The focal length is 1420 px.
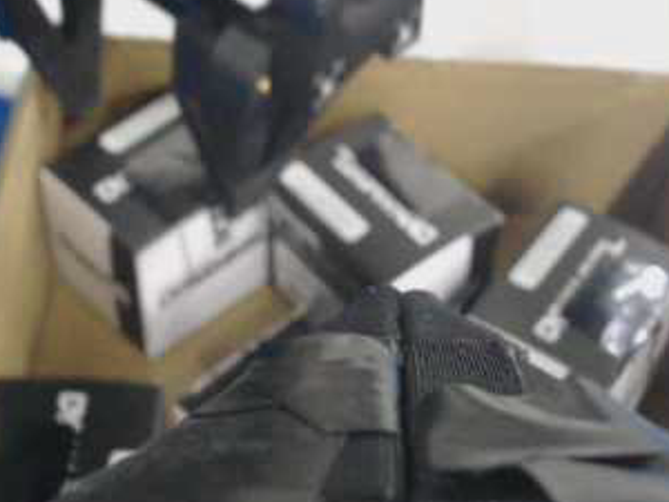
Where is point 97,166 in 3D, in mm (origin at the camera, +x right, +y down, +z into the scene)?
(-69, -25, 417)

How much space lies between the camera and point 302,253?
16.86 inches

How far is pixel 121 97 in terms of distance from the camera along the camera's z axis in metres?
0.450

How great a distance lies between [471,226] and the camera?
41.1 cm

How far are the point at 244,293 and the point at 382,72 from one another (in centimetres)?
8.3

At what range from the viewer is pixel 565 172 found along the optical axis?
0.473 m

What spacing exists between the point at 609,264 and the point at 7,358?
0.176 m

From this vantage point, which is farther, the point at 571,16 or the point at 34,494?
the point at 571,16

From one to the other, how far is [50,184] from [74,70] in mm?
34

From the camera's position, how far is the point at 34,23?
40.0 centimetres

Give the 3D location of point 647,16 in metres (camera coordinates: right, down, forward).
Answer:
(0.123, -0.092, 0.551)

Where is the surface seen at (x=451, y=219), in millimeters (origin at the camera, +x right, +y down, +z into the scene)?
(34, -9, 412)

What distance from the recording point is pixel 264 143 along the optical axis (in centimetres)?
37.8

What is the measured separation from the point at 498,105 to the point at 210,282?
0.350ft

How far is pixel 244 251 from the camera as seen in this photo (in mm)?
437

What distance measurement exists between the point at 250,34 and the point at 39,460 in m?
0.121

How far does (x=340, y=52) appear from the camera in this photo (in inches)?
13.80

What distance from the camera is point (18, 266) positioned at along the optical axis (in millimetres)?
413

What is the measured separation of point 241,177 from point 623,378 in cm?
11.9
